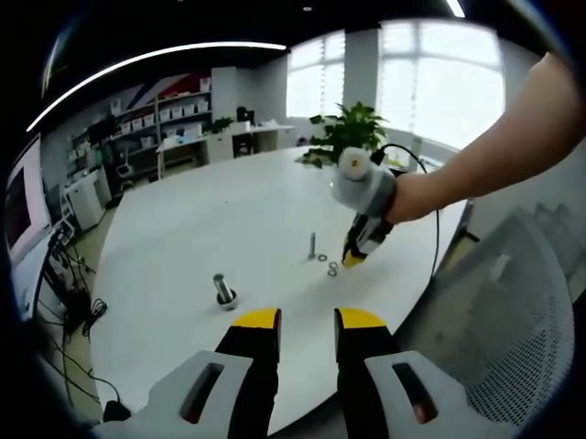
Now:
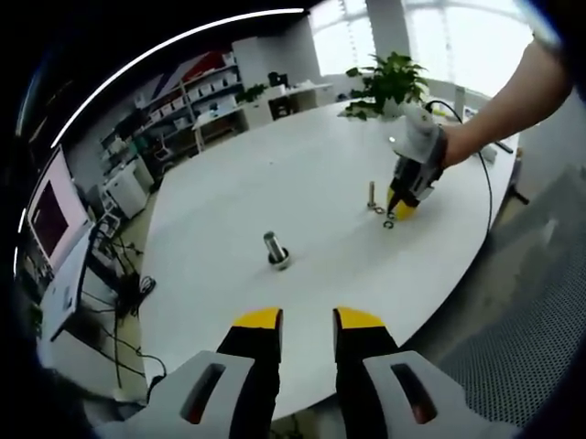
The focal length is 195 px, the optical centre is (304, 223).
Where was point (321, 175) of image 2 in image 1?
[272, 220]
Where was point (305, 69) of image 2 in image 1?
[273, 107]
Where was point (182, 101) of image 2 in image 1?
[153, 119]
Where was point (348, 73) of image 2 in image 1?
[311, 120]
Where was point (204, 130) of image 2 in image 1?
[167, 155]
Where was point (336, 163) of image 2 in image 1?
[287, 210]
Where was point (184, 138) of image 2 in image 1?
[147, 159]
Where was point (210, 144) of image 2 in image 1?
[170, 170]
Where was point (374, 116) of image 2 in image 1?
[329, 164]
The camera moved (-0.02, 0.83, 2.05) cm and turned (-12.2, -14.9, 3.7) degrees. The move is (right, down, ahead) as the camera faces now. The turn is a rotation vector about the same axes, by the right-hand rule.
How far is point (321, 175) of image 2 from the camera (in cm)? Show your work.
Match in image 1: (272, 220)
Lens distortion: small
With the camera's turn undone = (272, 220) rotated by (12.2, 14.9, -3.7) degrees = (322, 178)
Parallax in y = 178 - 175 = 3 px, too small to triangulate
Depth by eye ≈ 49.1 cm
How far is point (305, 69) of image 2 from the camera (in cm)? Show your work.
Match in image 1: (273, 107)
Lens distortion: too large to triangulate
Depth by eye ≈ 347.0 cm
